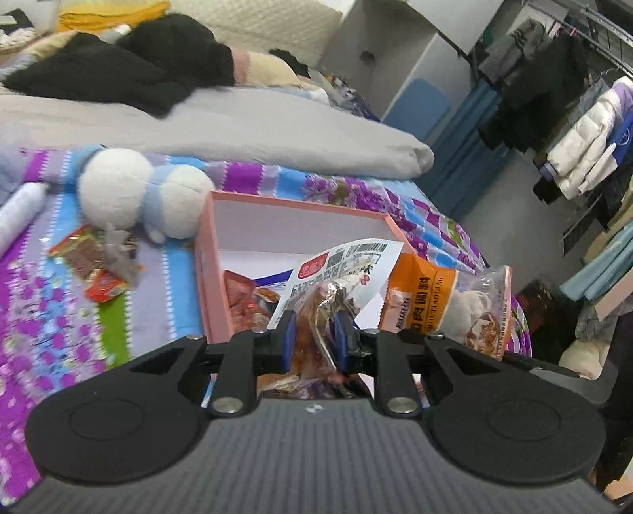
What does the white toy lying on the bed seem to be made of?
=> Soft, plush fabric
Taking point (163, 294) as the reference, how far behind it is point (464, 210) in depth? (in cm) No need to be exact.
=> ~198 cm
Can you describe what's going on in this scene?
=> A black gripper is holding a clear plastic package with a printed label over an open pink box on a brightly patterned cloth. More packets and a plush toy lie nearby. Behind them are a bed with dark clothes on it and a rack of hanging garments.
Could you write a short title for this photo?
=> A robot gripper reaches into a box of packaged items on a colourful bed.
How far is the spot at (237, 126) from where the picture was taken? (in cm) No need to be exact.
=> ~66 cm
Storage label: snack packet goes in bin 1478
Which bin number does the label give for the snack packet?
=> The label says the snack packet goes in bin 1478.
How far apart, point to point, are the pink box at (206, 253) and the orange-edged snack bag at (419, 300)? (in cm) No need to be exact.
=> ~27 cm
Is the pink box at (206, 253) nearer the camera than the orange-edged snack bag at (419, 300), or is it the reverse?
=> the orange-edged snack bag
